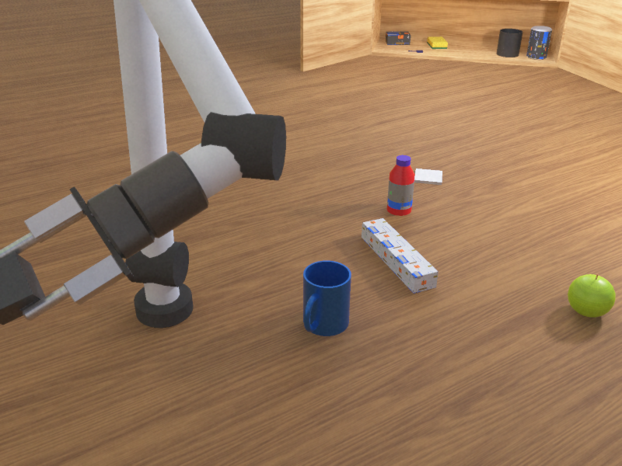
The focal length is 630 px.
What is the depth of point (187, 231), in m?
1.30
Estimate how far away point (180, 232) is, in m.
1.29
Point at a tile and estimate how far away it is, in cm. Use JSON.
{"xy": [428, 176], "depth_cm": 151.0}
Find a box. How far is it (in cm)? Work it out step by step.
Pixel: (400, 255)
Edges: (388, 266), (409, 244)
Apparent size = √((409 − 388)² + (266 − 244)²) = 30 px
Real size ≈ 5.7 cm
Depth = focal length × real size / apparent size = 630 × 5.7 / 30 = 119.7 cm
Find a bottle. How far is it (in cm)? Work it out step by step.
Pixel: (400, 187)
Edges: (398, 215), (403, 156)
Apparent size = √((403 − 398)² + (215 − 156)²) = 59 px
Real size ≈ 13.0 cm
Depth = focal length × real size / apparent size = 630 × 13.0 / 59 = 138.8 cm
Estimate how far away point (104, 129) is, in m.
1.78
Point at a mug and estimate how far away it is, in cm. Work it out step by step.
Pixel: (326, 300)
Edges: (327, 261), (327, 335)
Apparent size = 335 − 261 = 74 px
Real size ≈ 12.1 cm
Depth = focal length × real size / apparent size = 630 × 12.1 / 74 = 103.0 cm
